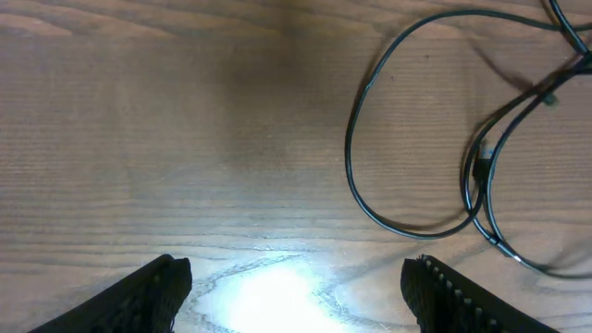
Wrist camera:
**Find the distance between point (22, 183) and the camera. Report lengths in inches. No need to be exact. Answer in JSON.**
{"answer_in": 9}

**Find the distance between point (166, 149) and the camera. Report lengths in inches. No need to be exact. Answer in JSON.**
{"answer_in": 9}

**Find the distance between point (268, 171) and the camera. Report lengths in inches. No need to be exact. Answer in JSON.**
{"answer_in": 10}

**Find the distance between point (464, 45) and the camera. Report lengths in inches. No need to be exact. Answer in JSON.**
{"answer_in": 11}

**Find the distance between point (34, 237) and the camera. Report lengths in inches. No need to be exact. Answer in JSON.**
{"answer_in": 9}

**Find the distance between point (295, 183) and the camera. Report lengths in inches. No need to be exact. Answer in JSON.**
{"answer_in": 10}

